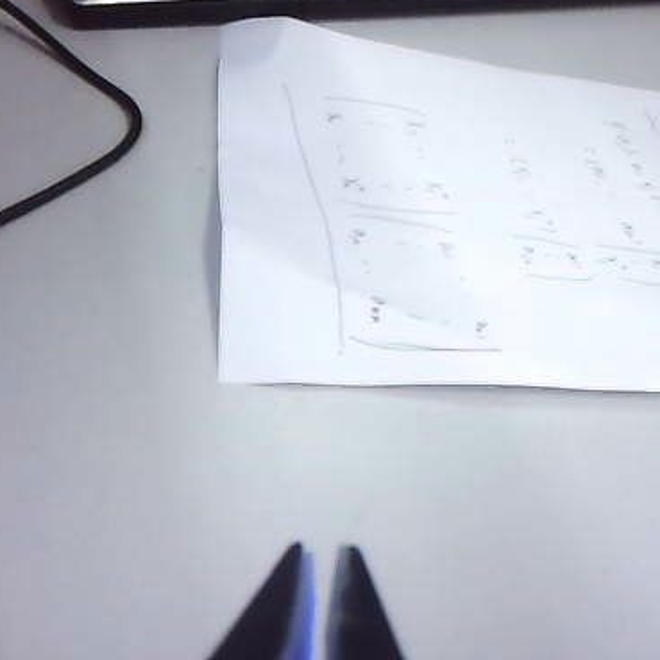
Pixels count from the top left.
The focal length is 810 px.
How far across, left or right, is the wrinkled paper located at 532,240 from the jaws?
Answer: 2.3 inches to the right, roughly.
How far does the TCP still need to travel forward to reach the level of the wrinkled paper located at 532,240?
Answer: It's 8.7 inches.
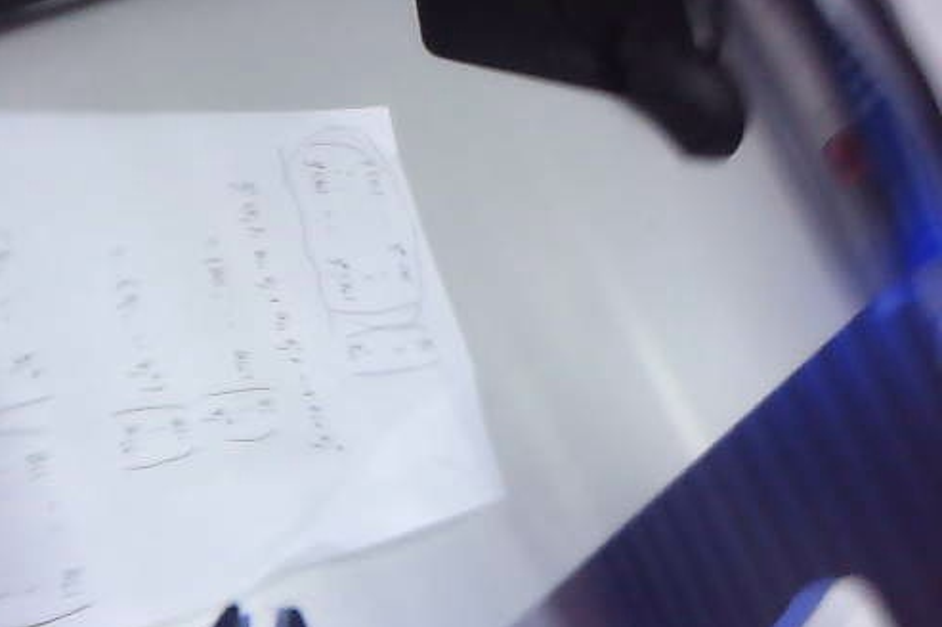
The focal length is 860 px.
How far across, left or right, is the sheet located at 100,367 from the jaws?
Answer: 3.6 inches to the left, roughly.
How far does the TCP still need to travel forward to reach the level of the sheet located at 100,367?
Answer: It's 8.5 inches.
